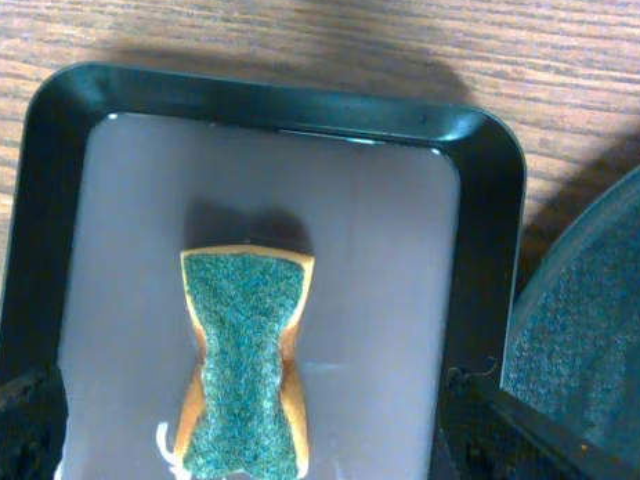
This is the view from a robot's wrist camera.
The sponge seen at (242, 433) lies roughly 3.4 in from the fingertips.
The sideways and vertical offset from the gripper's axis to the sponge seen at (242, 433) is 0.1 in left and 2.8 in down.
